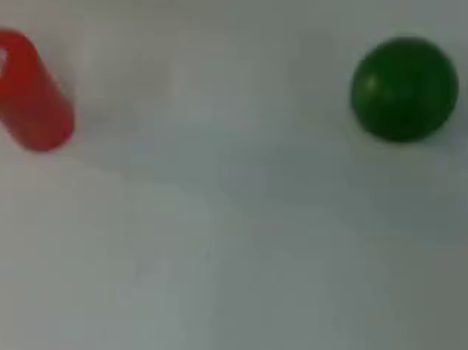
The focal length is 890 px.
What's the distance to the red cylinder at pixel x=16, y=91 from the camera position? (Unit: millimeters) Reply in plain English.
I'd estimate 344 mm.

What would you say the width of the green ball at pixel x=404, y=87 is? (Unit: millimeters) Reply in plain English.
roughly 44 mm

